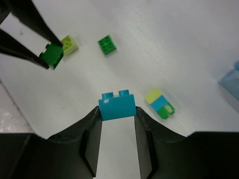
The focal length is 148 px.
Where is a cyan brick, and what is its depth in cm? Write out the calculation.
Location: (116, 106)
Edges: (99, 107), (134, 102)
Size in pixels = sqrt((134 - 99)**2 + (107 - 102)**2) = 35 px
Actual size ~ 3.2 cm
Distance = focal length * actual size / size in pixels = 148 * 3.2 / 35 = 13.5 cm
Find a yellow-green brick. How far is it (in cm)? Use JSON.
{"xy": [69, 45], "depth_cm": 35.4}
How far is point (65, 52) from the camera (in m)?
0.357
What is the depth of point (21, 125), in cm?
40.3
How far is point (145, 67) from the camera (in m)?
0.329
